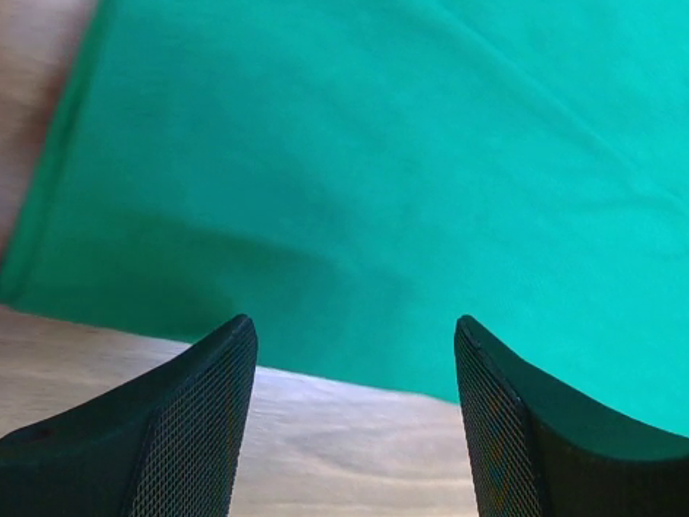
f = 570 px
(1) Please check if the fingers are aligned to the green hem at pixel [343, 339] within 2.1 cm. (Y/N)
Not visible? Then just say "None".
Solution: N
